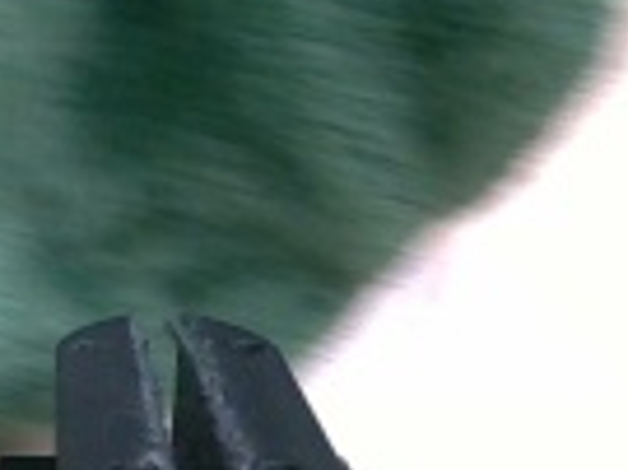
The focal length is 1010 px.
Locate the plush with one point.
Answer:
(16, 81)

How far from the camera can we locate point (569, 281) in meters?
0.198

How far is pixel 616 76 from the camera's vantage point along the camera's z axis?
228mm

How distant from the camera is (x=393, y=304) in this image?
0.589 ft

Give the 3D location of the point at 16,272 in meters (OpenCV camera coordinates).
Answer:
(-0.035, 0.004, 0.116)

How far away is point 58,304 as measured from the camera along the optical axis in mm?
110

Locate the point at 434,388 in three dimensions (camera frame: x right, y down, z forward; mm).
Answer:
(19, 26, 176)

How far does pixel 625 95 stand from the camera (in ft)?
0.744

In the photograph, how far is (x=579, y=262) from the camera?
0.661 ft

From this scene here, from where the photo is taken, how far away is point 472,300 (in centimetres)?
18.7

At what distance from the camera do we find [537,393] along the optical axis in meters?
0.184

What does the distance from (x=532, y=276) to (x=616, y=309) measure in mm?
17
